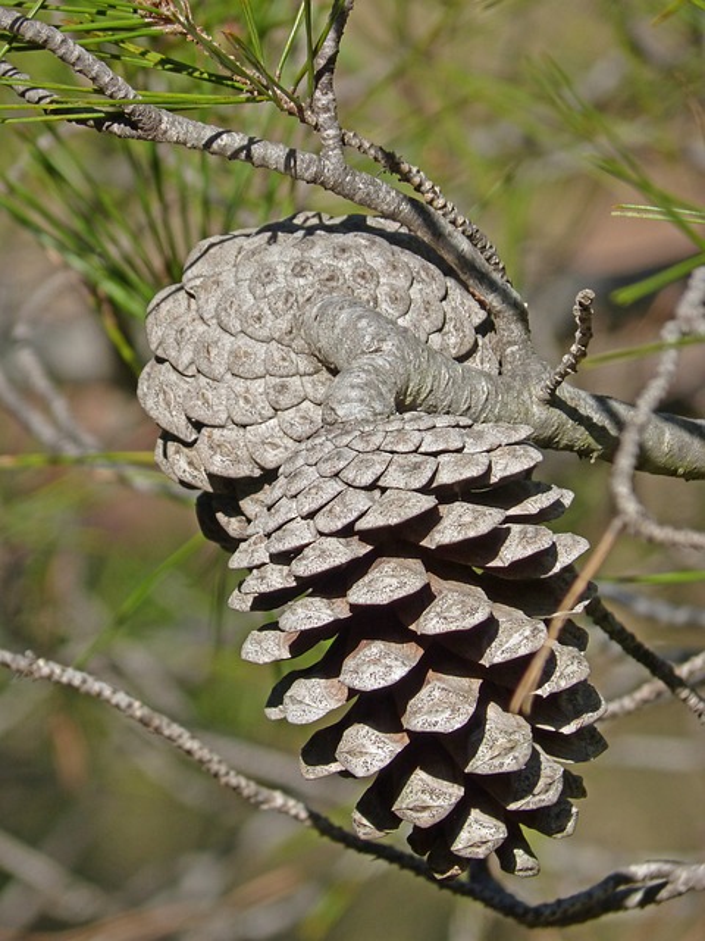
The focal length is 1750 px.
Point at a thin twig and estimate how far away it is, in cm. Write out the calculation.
Location: (428, 194)
Endpoints: (344, 128), (507, 278)
Size in pixels = sqrt((507 - 344)^2 + (278 - 128)^2) = 222 px
True size ≈ 3.8 cm
Depth = focal length * true size / size in pixels = 1750 * 3.8 / 222 = 30.0 cm
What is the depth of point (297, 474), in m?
0.28
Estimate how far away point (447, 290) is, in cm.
32.5
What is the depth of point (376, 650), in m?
0.28
